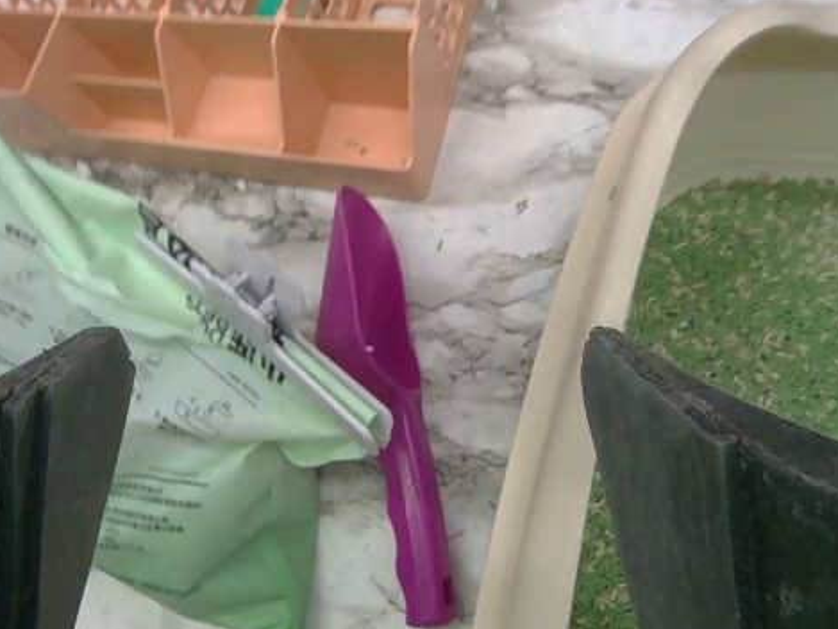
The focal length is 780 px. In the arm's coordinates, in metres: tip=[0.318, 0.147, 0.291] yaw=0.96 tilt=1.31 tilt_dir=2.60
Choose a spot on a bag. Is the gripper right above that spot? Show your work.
Bag: pixel (211, 519)
Going straight down, the gripper lands at: (501, 481)
Offset right in the image ≈ -0.136 m
Offset up in the image ≈ -0.010 m
Image right, in the arm's axes = (cos(yaw), sin(yaw)) = (cos(0.96), sin(0.96)) = (0.574, 0.819)
Image up, in the arm's axes = (-sin(yaw), cos(yaw)) = (-0.819, 0.574)
Move = offset right × image right + offset up × image up = -0.136 × (0.574, 0.819) + (-0.010) × (-0.819, 0.574) = (-0.070, -0.117) m
Target = tip + move = (0.318, 0.147) + (-0.070, -0.117) = (0.248, 0.030) m
Length of the move = √((-0.070)² + (-0.117)²) = 0.136 m
Lined up (within 0.02 m)? 0.136 ≥ 0.02, so no
